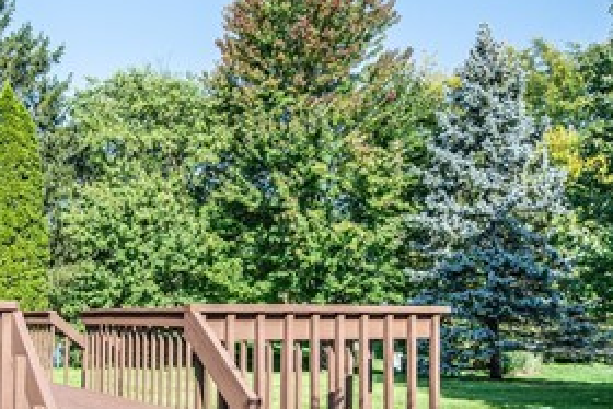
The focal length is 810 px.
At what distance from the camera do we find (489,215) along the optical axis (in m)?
17.7

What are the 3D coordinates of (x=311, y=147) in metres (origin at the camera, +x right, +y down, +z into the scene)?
(0.06, -1.16, 16.83)

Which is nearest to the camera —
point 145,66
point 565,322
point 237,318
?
point 237,318

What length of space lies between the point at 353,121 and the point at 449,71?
1133 cm

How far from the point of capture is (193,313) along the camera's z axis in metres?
4.16

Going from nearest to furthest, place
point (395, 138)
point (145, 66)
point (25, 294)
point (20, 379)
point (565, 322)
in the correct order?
point (20, 379) < point (25, 294) < point (565, 322) < point (395, 138) < point (145, 66)

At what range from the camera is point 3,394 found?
337 centimetres

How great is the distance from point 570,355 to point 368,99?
777 centimetres

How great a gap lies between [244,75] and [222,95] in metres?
0.79

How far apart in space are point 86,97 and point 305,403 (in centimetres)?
1886

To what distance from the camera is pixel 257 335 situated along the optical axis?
4.55 meters

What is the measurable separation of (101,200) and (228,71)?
193 inches

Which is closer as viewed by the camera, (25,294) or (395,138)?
(25,294)

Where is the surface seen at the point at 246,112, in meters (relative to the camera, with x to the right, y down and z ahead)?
(-1.40, -2.08, 18.43)

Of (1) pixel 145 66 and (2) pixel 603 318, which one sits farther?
(1) pixel 145 66

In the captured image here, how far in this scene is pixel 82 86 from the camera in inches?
1118

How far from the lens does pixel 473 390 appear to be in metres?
15.6

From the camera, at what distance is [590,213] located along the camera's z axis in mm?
18513

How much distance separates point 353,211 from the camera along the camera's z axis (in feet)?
59.5

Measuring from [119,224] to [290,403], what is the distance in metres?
14.0

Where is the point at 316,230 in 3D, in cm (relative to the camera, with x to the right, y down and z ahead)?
(15, 53, 1652)

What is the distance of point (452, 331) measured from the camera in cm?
1807
